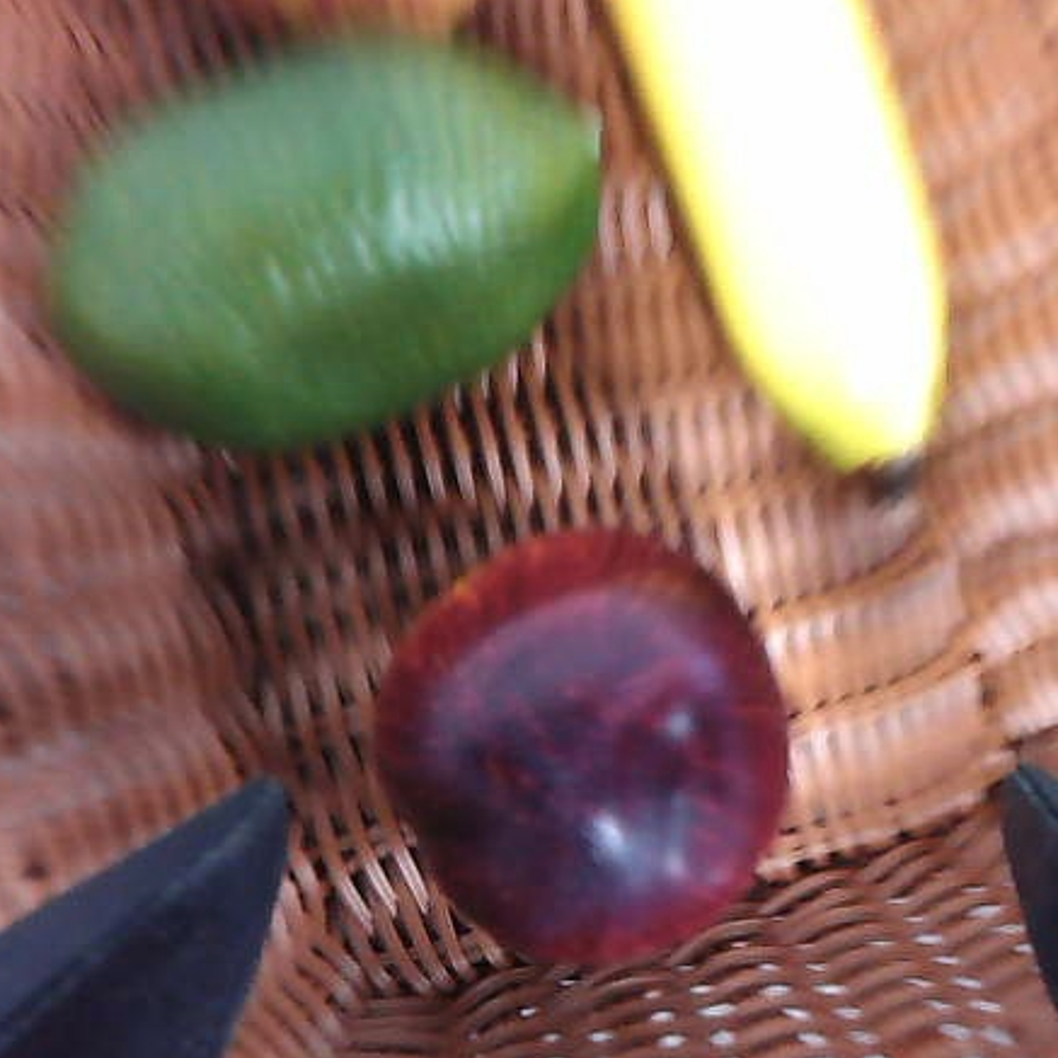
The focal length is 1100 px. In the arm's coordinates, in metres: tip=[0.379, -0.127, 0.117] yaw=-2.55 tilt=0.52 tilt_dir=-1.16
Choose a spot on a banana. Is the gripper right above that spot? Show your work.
Banana: pixel (790, 199)
Spot straight below the gripper: (644, 792)
Gap right in the image ~ 0.026 m
Gap up in the image ~ 0.093 m
Image right, in the arm's axes = (cos(yaw), sin(yaw)) = (cos(-2.55), sin(-2.55)) = (-0.830, -0.558)
Image up, in the arm's axes = (-sin(yaw), cos(yaw)) = (0.558, -0.830)
Move = gap right * image right + gap up * image up = 0.026 * (-0.830, -0.558) + 0.093 * (0.558, -0.830) = (0.030, -0.092) m
Goal = tip + move = (0.379, -0.127) + (0.030, -0.092) = (0.409, -0.219) m
Distance to move = sqrt(0.030**2 + (-0.092)**2) = 0.097 m
Lined up (within 0.02 m)? 0.097 >= 0.02, so no
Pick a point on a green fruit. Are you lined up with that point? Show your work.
Green fruit: pixel (323, 233)
Spot straight below the gripper: (644, 792)
Gap right in the image ~ -0.044 m
Gap up in the image ~ 0.078 m
Image right, in the arm's axes = (cos(yaw), sin(yaw)) = (cos(-2.55), sin(-2.55)) = (-0.830, -0.558)
Image up, in the arm's axes = (-sin(yaw), cos(yaw)) = (0.558, -0.830)
Move = gap right * image right + gap up * image up = -0.044 * (-0.830, -0.558) + 0.078 * (0.558, -0.830) = (0.080, -0.040) m
Goal = tip + move = (0.379, -0.127) + (0.080, -0.040) = (0.459, -0.167) m
Distance to move = sqrt(0.080**2 + (-0.040)**2) = 0.089 m
Lined up (within 0.02 m)? 0.089 >= 0.02, so no
